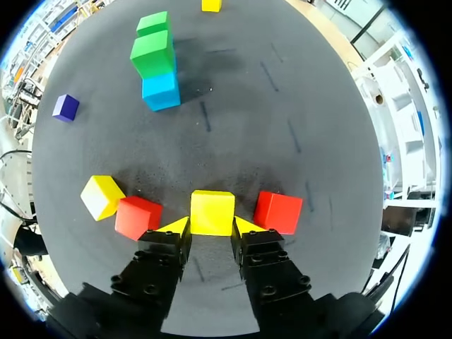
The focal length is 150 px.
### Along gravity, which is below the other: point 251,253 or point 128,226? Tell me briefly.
Point 128,226 is lower.

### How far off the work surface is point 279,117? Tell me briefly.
Its height is 0 millimetres.

